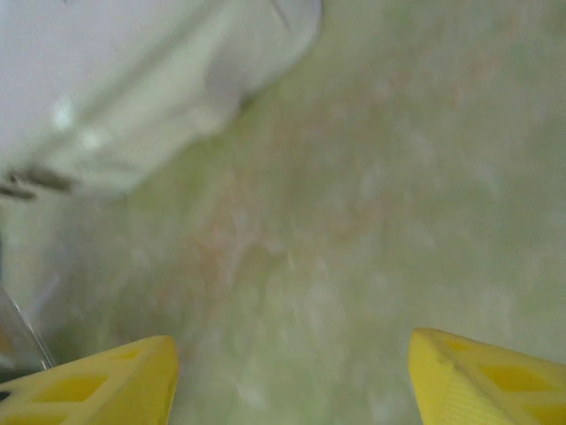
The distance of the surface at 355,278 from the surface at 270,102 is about 136 mm.
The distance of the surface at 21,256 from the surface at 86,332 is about 122 mm.
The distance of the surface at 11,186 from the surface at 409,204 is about 249 mm.
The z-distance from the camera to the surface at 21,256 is 332 mm.
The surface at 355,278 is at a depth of 199 mm.
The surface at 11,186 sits 219 mm from the camera.
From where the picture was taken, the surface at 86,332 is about 277 mm away.
